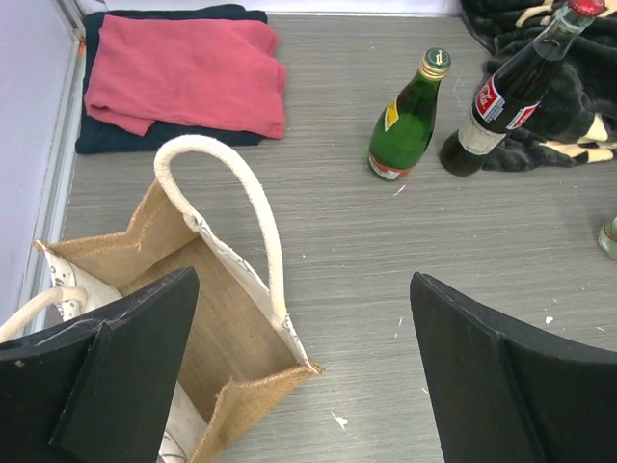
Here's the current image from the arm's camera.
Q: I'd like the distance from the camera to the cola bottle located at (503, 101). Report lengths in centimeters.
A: 39.2 cm.
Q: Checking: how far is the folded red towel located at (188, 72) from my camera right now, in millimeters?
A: 501 mm.
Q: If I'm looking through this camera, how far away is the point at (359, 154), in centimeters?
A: 52.4 cm.
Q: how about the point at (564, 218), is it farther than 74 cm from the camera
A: No.
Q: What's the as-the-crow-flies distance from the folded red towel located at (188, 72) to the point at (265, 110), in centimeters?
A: 11.6 cm.
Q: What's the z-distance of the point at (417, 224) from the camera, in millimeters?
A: 491 mm.
